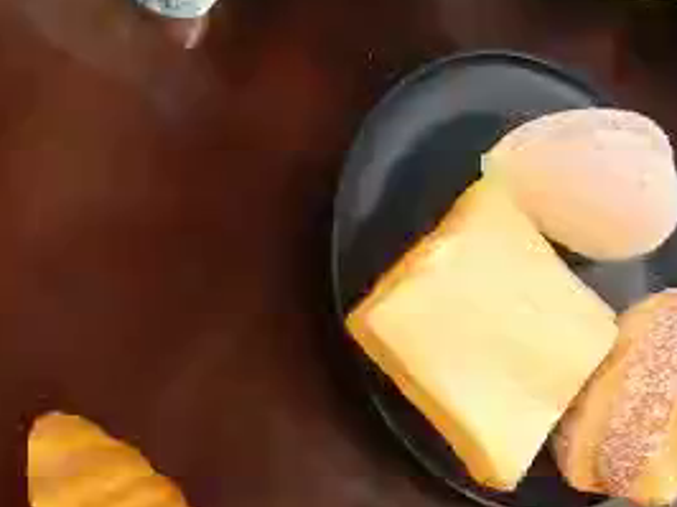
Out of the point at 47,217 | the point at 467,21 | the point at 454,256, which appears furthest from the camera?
the point at 467,21

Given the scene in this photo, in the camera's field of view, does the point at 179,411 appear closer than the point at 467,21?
Yes

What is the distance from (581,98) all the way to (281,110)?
19.3 cm

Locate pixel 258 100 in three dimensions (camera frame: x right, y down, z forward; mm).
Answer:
(-42, -74, 331)

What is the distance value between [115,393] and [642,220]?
0.936 ft

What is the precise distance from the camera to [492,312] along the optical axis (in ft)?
1.029

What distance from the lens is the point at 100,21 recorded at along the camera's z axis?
11.81 inches

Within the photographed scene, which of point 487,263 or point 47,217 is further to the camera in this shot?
point 487,263

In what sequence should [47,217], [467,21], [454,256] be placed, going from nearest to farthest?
[47,217], [454,256], [467,21]

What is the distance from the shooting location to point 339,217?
1.039 ft

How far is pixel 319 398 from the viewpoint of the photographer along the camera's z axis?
29.7 centimetres

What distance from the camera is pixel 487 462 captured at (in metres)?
0.292

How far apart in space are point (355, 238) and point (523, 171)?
0.094 metres

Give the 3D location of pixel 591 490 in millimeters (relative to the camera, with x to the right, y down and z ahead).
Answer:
(132, 124, 332)

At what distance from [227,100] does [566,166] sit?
172 millimetres

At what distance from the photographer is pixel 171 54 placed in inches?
12.35

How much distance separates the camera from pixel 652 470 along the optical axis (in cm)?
31.5

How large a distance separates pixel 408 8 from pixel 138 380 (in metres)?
0.262

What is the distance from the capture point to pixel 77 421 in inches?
8.55

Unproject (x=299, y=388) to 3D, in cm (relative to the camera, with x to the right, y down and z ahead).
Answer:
(-1.8, 6.4, 29.3)

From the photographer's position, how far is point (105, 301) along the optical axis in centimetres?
26.0

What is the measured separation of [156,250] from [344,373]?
110mm
